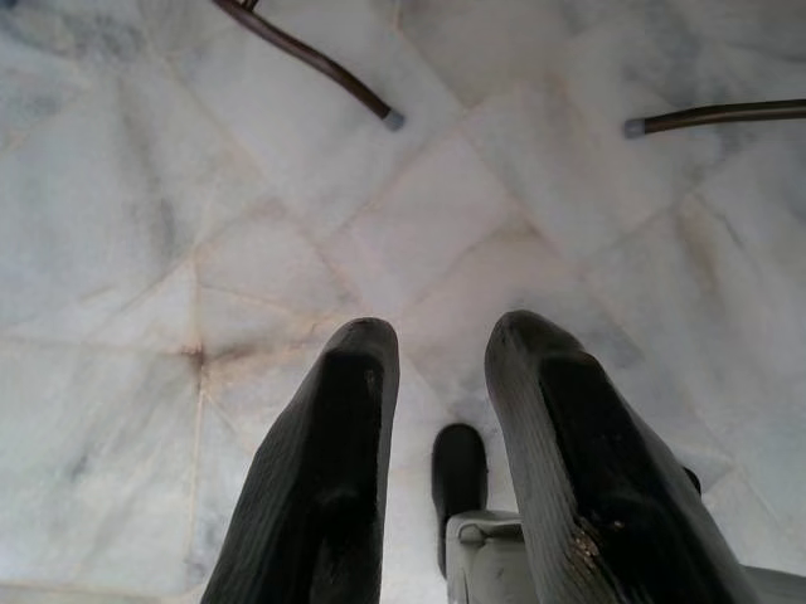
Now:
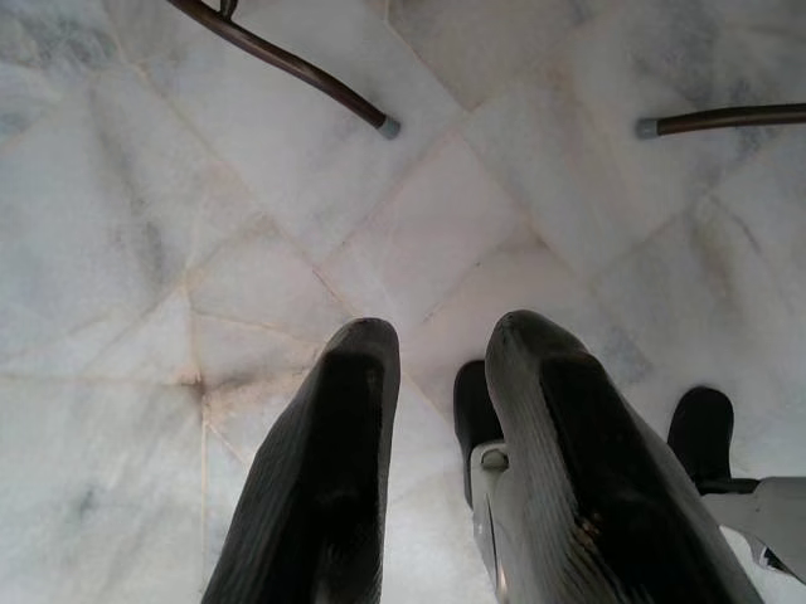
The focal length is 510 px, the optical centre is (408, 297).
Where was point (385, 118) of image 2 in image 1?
[390, 111]
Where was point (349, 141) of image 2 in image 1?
[356, 131]
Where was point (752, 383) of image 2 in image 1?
[737, 372]
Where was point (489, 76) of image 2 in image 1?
[488, 77]
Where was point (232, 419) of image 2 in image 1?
[229, 390]
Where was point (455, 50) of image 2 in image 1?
[457, 54]
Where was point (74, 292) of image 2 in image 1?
[87, 262]
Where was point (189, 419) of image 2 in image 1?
[187, 388]
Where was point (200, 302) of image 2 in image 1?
[206, 276]
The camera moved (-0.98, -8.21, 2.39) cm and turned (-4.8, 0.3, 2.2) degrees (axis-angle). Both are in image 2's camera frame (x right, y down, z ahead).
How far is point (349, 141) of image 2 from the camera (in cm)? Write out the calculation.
In image 1: (356, 131)
Lens distortion: small
With the camera's turn undone = (356, 131) rotated by (4.8, -0.3, -2.2) degrees = (344, 84)
Parallax in y = 84 - 141 = -57 px
Pixels from centre = 84 - 297 = -213 px
Depth = (focal length * move down - pixels from centre * move ahead) / parallax = (510 * (-8.21) - (-213) * 2.39) / (-57) = (-4187.1 - (-509.07)) / (-57) = -3678.03 / (-57) = 64.5 cm
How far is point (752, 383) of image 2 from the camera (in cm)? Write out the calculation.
In image 1: (737, 372)
Lens distortion: small
With the camera's turn undone = (737, 372) rotated by (4.8, -0.3, -2.2) degrees = (733, 316)
Parallax in y = 316 - 383 = -67 px
Pixels from centre = 316 - 297 = 19 px
Depth = (focal length * move down - pixels from centre * move ahead) / parallax = (510 * (-8.21) - 19 * 2.39) / (-67) = (-4187.1 - 45.41) / (-67) = -4232.51 / (-67) = 63.2 cm
